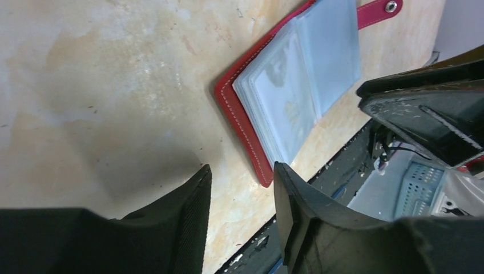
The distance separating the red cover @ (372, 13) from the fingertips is 195 mm.
